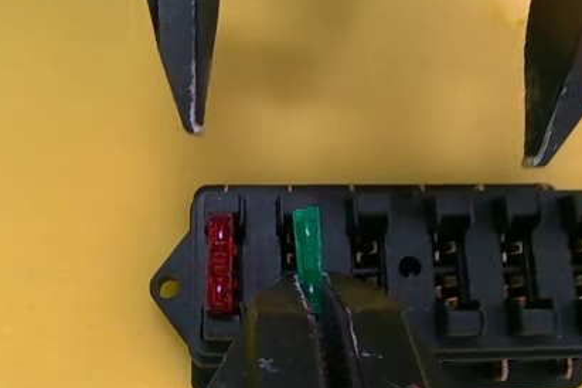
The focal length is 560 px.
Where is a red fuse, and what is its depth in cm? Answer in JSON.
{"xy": [220, 227], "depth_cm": 11.8}
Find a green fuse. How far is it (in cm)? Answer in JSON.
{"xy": [307, 230], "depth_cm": 11.3}
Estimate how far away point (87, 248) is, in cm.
14.0
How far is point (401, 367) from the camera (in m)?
0.068
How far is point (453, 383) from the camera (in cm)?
6.8
